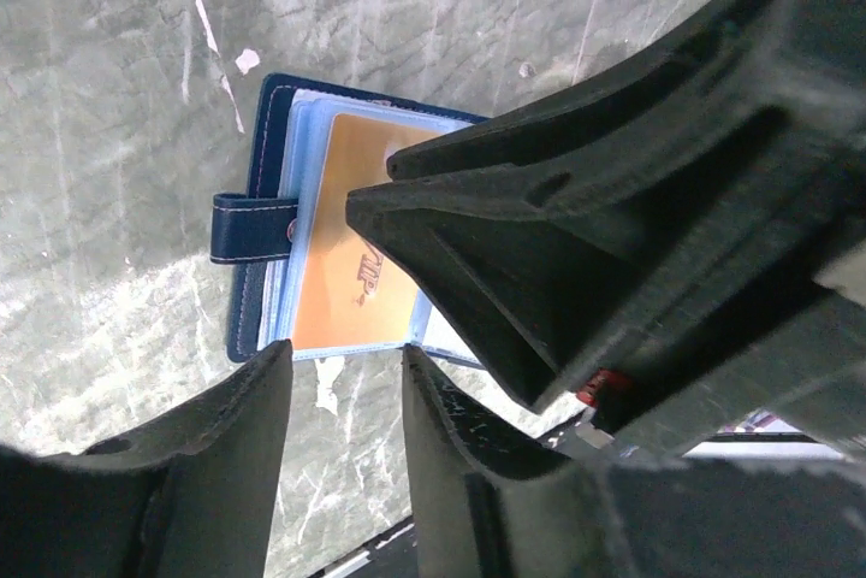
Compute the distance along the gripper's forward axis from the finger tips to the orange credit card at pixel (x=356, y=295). 0.043 meters
